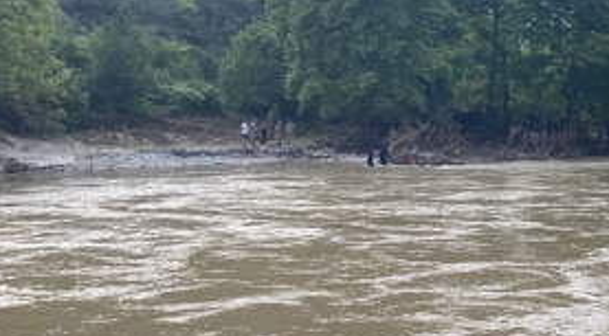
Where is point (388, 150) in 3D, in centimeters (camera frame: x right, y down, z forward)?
(389, -81, 4251)

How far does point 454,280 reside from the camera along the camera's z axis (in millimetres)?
13146

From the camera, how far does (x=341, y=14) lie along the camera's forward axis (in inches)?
1954

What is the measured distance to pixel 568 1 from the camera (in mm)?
48808

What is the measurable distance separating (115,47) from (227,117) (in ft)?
29.6

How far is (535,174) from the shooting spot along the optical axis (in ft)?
112

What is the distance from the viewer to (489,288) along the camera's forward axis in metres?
12.5

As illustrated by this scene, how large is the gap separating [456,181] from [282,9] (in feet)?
79.3

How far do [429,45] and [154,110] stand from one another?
15.6 metres

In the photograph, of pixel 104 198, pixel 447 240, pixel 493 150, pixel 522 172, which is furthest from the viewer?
pixel 493 150

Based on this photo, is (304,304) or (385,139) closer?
(304,304)

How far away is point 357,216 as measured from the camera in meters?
21.5

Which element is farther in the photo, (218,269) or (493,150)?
(493,150)

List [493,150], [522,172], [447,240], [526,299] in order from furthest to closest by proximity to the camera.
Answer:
1. [493,150]
2. [522,172]
3. [447,240]
4. [526,299]

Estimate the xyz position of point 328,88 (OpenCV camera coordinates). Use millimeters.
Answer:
(1334, -4197, 49032)

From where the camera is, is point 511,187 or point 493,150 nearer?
point 511,187

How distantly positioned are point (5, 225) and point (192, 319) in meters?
10.9

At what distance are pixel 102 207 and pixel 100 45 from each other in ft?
89.0

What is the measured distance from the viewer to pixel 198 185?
102 ft

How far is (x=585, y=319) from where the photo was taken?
10.4 m

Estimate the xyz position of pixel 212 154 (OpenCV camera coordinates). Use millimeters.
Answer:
(-4296, -649, 45456)

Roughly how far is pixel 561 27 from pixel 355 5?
11380mm

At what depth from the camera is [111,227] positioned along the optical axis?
66.3 feet
